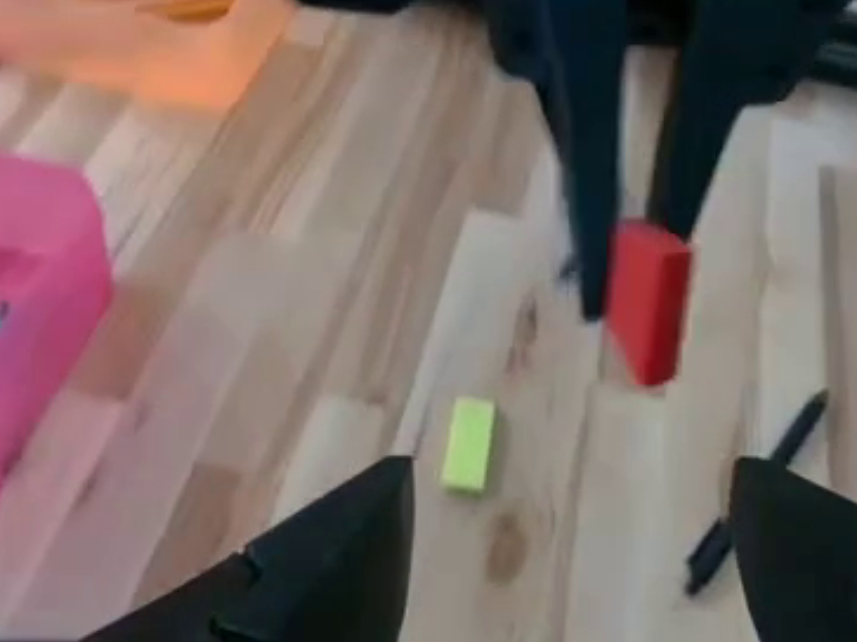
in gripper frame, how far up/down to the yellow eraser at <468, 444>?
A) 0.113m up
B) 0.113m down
B)
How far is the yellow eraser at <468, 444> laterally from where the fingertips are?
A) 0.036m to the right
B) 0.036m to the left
B)
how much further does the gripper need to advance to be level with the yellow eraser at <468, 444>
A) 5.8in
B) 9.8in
B)
